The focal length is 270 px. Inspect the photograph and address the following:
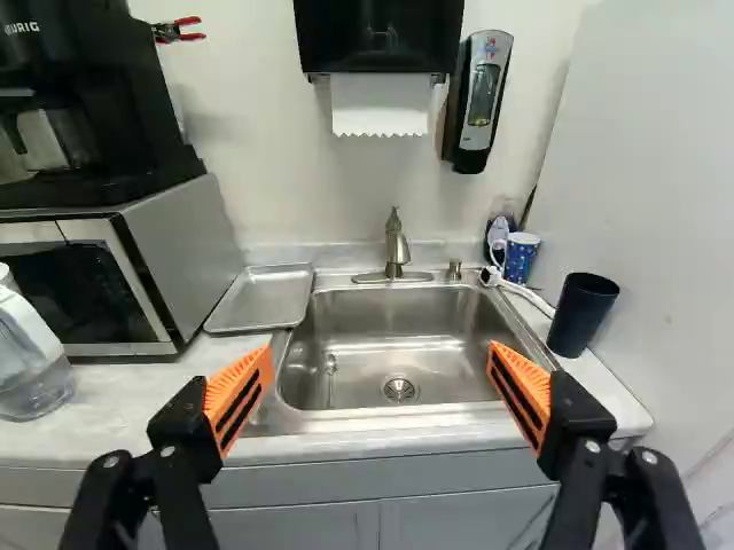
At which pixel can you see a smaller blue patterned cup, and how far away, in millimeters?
(518, 258), 781 millimeters

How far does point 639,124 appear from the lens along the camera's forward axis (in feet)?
1.586

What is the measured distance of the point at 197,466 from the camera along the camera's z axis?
0.361 feet

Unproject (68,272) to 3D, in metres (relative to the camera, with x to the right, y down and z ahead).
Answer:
(-0.534, -0.026, 0.456)

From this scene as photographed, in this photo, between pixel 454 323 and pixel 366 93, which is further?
pixel 454 323

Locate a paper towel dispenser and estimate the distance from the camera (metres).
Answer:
[380, 40], 0.475 metres

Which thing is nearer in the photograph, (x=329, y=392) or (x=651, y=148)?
(x=651, y=148)

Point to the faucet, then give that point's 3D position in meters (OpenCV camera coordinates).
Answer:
(396, 246), at (0.041, -0.091, 0.626)

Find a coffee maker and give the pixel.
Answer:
(92, 103)

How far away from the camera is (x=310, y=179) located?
0.800 m

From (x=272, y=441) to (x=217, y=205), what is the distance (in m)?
0.619

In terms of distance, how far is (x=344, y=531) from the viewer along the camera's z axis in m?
0.560

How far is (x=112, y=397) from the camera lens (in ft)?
1.678

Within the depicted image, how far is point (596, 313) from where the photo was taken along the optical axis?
0.517 metres

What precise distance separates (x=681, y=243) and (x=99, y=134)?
3.341 feet

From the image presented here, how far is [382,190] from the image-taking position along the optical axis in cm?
83.6

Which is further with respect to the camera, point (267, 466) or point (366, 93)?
point (366, 93)

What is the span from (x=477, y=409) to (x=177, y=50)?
3.351 ft

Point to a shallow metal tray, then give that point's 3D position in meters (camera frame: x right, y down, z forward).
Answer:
(260,300), at (-0.329, 0.039, 0.766)

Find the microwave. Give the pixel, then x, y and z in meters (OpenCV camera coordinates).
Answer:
(103, 275), at (-0.473, -0.020, 0.463)

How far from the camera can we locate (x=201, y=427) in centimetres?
11.2

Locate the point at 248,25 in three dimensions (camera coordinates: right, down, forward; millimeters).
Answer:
(-296, -595, 608)

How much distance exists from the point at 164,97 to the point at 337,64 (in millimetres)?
371
